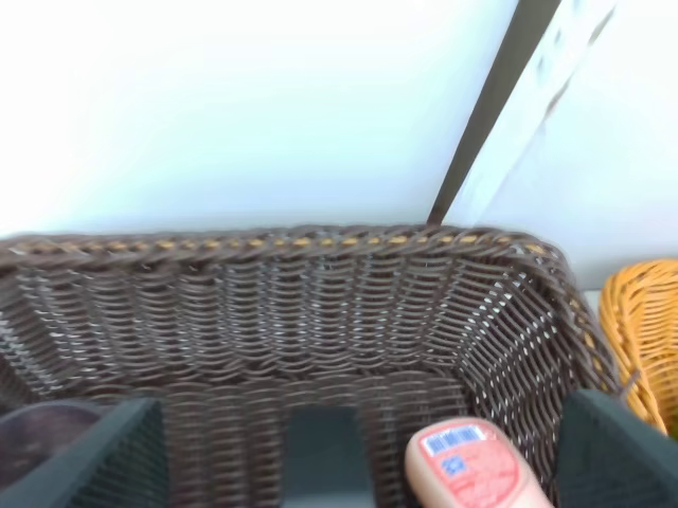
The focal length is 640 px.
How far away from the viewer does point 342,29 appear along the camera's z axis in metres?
0.258

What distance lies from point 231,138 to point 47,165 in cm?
8.9

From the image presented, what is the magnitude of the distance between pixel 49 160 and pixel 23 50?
6.7 centimetres

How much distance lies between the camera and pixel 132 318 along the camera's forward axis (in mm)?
345

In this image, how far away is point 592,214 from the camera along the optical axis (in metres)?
0.400

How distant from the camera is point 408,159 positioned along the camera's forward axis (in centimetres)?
33.9

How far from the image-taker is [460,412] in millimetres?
376

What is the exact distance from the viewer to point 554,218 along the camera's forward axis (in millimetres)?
397

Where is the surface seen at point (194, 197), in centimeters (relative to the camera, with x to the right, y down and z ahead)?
(-7.7, -2.9, 34.4)

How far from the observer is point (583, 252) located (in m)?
0.439

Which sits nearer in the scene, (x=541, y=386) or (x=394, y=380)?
(x=541, y=386)

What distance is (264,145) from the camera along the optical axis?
314 mm

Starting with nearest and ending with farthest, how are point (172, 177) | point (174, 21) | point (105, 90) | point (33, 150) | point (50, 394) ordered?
point (174, 21), point (105, 90), point (33, 150), point (172, 177), point (50, 394)

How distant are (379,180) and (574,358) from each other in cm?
13.4

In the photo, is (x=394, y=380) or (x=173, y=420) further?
(x=394, y=380)

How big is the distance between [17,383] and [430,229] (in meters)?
0.231

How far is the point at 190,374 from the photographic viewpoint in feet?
1.227

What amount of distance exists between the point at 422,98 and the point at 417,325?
0.450 ft

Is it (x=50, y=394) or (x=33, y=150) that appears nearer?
(x=33, y=150)

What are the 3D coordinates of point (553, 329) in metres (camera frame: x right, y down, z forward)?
(0.109, 0.040, 0.329)

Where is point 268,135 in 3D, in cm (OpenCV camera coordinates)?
(-3.4, -5.5, 30.8)

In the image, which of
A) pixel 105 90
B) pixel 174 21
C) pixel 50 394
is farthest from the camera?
pixel 50 394

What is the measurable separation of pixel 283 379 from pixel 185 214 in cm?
11.2
